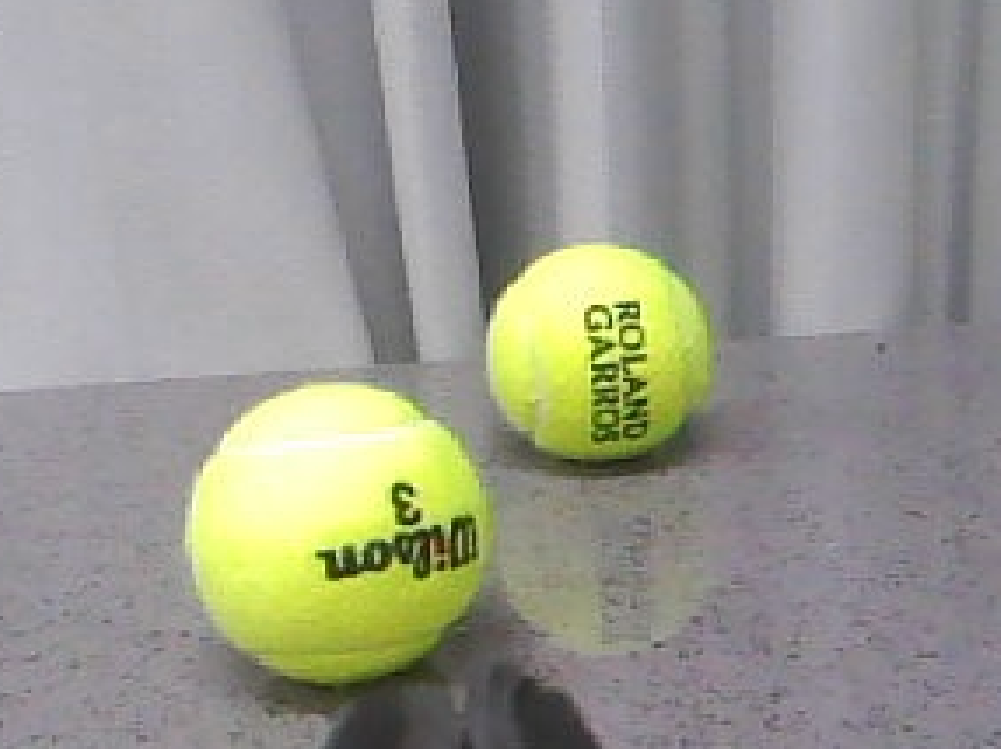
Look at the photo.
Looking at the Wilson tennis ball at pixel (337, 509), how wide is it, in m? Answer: 0.07
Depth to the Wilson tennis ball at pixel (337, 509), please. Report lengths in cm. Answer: 36
